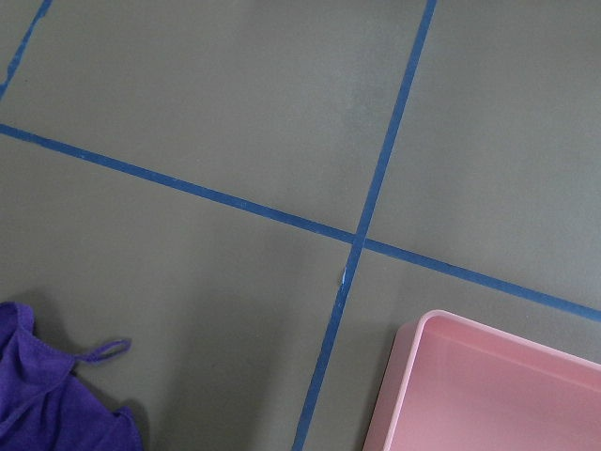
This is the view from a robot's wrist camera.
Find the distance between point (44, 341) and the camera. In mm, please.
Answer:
400
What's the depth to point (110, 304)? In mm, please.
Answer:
408
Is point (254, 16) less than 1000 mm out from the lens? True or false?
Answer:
true
